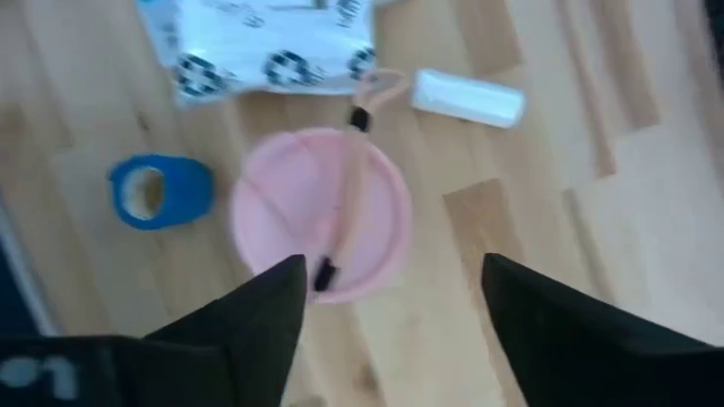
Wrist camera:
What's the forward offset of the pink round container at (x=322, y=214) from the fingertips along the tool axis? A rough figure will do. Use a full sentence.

The forward distance from the fingertips along the gripper's pointing direction to the pink round container is 3 inches.

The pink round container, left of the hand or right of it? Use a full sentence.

Relative to the gripper, the pink round container is on the left.

